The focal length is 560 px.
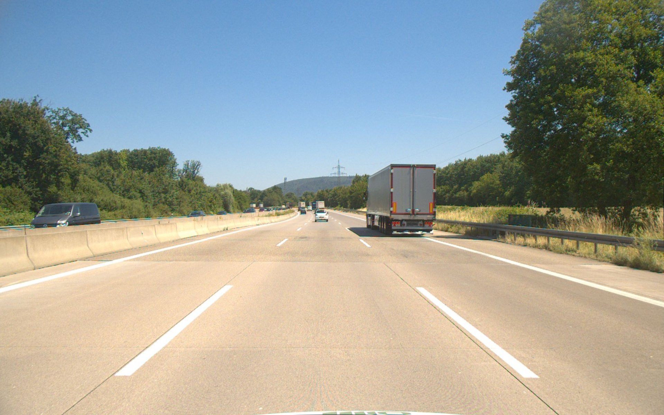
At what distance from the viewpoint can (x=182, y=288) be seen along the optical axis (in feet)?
34.7

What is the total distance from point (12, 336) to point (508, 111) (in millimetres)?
29101

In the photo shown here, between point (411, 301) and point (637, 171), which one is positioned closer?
point (411, 301)

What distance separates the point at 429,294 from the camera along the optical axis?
1019 cm

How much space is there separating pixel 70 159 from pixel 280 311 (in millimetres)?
77968

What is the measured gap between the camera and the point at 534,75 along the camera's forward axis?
31.8 metres

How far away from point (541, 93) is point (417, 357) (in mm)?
26544

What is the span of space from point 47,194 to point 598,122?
72558 mm

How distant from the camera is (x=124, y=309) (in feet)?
27.9

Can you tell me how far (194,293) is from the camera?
396 inches

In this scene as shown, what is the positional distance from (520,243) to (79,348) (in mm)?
21800

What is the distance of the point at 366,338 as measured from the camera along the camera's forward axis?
6661 mm

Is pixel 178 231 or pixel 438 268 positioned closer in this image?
pixel 438 268

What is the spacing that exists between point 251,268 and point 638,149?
21114 mm

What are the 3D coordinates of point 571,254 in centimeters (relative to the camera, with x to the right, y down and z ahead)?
(822, 167, 1957)

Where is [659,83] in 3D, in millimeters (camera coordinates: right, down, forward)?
(16290, -5814, 28258)

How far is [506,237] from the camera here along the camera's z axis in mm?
27889

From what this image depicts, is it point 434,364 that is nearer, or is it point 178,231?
point 434,364

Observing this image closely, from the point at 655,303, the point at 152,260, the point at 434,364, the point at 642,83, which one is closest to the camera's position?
the point at 434,364

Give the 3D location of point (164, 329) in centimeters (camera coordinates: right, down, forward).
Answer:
(-218, 151, 705)

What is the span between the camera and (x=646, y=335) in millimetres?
6953

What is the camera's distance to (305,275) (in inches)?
507

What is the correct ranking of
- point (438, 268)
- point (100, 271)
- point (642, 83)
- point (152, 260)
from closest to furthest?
point (100, 271)
point (438, 268)
point (152, 260)
point (642, 83)
